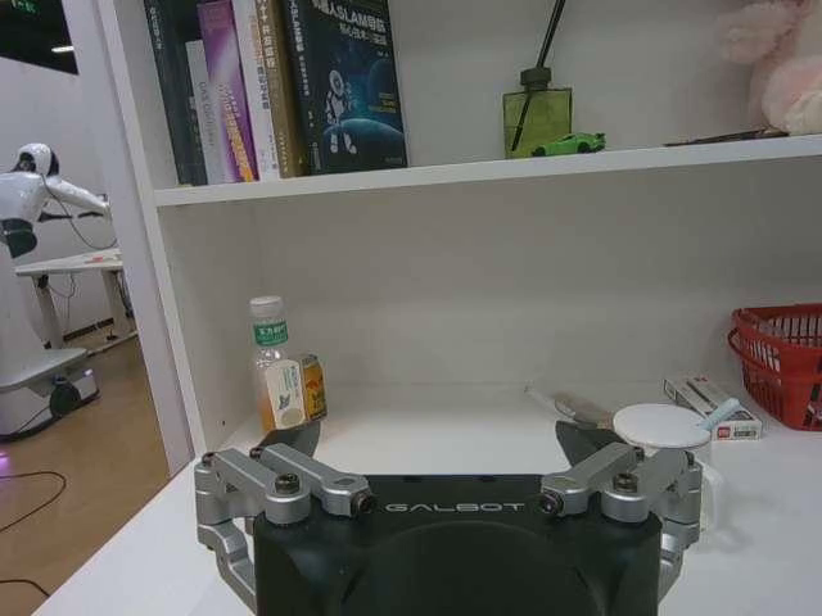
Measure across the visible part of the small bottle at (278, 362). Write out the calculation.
Real size ≈ 4.8 cm
Opposite edges: (255, 365), (295, 361)
Size in the image = √((295 − 255)² + (365 − 361)²) = 40 px
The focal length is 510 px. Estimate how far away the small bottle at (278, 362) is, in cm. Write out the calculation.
Distance from the camera = focal length × real size / size in the image = 510 × 4.8 / 40 = 61.2 cm
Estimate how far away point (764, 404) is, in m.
0.64
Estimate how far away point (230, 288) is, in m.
0.71
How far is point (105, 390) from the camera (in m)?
2.95
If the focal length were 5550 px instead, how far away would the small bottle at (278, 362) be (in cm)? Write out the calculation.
Distance from the camera = focal length × real size / size in the image = 5550 × 4.8 / 40 = 666.0 cm
